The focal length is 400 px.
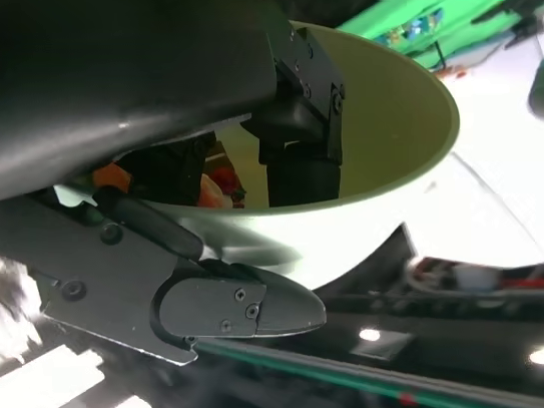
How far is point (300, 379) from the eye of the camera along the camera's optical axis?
495.8cm

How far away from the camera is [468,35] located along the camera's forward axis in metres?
1.006

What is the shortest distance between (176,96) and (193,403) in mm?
6158

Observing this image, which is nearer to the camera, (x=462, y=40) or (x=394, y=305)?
(x=462, y=40)

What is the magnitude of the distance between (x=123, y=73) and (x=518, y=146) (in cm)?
178.9

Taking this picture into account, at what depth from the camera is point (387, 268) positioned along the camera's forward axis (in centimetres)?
591.7

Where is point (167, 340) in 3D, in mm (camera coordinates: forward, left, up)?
(103, 27, -36)

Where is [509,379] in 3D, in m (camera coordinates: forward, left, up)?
(3.571, -2.257, -1.668)

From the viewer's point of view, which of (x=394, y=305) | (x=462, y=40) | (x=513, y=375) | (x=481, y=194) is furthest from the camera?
(x=394, y=305)

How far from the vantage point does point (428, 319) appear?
472.2 centimetres

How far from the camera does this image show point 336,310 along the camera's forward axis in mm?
5716

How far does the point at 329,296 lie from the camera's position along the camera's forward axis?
6060mm

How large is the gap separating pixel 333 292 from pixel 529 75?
5014 millimetres

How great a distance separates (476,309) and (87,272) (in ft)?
16.964

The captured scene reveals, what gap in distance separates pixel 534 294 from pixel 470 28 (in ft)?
14.233

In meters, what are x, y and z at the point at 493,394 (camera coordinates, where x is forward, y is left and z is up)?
(3.206, -1.887, -1.624)

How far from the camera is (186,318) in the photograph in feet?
0.341

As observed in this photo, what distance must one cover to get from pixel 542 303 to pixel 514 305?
274mm

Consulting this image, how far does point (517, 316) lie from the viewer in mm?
4121

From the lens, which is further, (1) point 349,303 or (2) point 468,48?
(1) point 349,303

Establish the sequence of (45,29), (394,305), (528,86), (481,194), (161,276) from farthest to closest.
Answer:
(394,305)
(481,194)
(528,86)
(161,276)
(45,29)

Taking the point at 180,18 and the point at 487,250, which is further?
the point at 487,250

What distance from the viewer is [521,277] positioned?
14.726 feet
